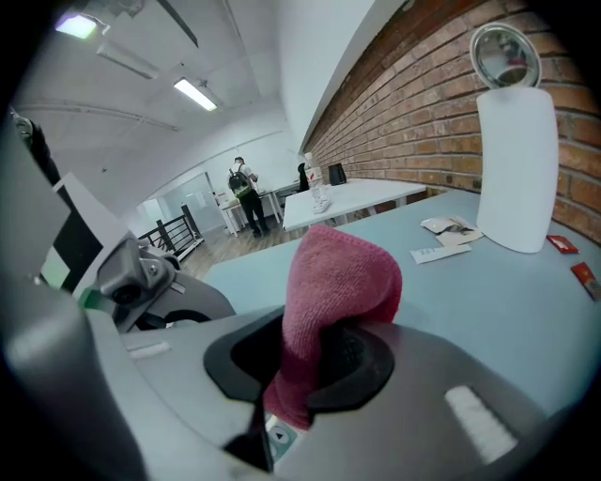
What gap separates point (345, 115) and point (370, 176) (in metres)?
0.524

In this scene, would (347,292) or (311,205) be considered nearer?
(347,292)

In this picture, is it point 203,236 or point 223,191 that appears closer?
point 223,191

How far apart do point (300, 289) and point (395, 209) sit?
1.147 feet

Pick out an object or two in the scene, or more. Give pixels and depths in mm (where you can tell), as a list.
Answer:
- pinched cloth [338, 282]: 78 mm
- remote control [275, 434]

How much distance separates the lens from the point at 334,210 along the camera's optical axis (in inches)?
18.78

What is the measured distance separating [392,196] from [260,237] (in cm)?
258.7

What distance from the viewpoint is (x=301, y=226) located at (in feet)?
1.532

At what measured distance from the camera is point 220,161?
127.49 inches

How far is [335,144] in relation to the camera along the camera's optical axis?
1236 mm

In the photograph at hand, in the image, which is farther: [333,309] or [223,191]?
[223,191]

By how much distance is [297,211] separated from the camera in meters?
0.599

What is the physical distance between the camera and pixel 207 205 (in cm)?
364.3

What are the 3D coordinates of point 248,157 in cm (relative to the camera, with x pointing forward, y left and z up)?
(325.7, 142.0, 206.8)

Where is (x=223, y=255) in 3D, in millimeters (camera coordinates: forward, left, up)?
(2486, 1529, -338)

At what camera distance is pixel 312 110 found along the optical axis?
1099 millimetres

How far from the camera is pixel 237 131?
2.993 m

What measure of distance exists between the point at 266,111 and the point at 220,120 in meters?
1.275
